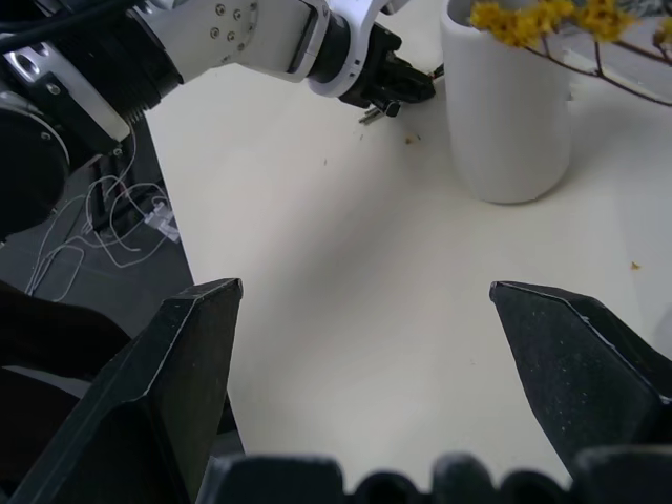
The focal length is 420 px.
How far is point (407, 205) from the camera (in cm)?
34.6
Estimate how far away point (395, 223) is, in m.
0.342
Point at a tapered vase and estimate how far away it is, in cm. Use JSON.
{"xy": [509, 126], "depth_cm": 25.5}
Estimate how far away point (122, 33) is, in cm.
21.1
